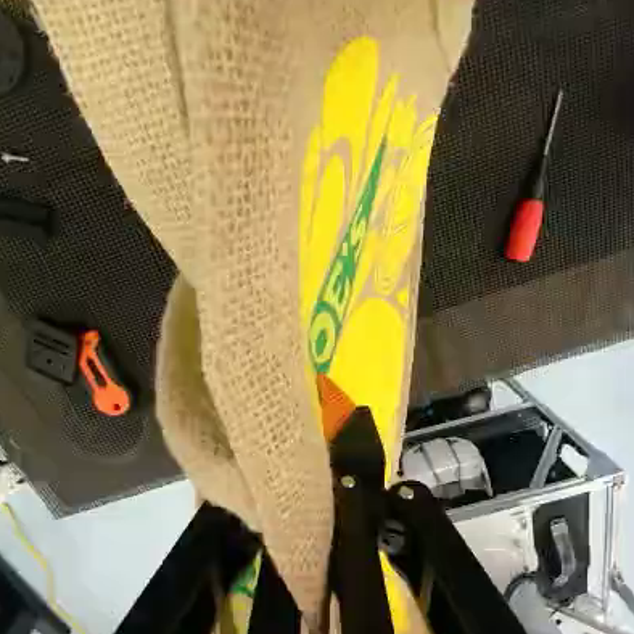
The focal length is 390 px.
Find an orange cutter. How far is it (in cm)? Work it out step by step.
Location: (102, 375)
Edge pixels: (79, 337), (118, 415)
Span in the image = sqrt((118 - 79)^2 + (415 - 337)^2) = 87 px
Real span ≈ 9.9 cm
Depth = focal length * real span / span in the image = 390 * 9.9 / 87 = 44.4 cm
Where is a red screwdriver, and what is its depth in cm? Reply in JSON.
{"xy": [530, 218], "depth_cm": 40.0}
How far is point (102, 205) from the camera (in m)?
0.387
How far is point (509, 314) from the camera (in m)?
0.463
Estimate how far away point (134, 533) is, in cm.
137.0
